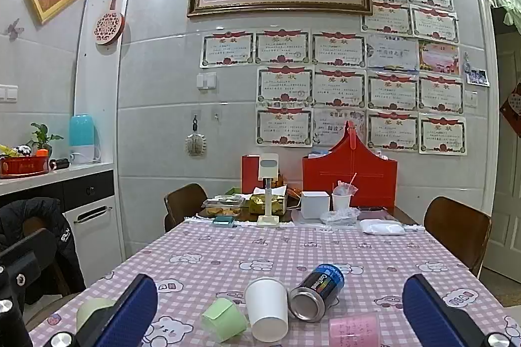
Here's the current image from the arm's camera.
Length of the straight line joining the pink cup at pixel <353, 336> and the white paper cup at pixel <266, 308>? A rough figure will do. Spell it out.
thirteen centimetres
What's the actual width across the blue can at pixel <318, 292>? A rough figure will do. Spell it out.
six centimetres
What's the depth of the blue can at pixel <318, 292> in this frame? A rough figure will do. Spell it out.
forty-six centimetres
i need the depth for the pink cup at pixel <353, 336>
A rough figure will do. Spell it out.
thirty-six centimetres
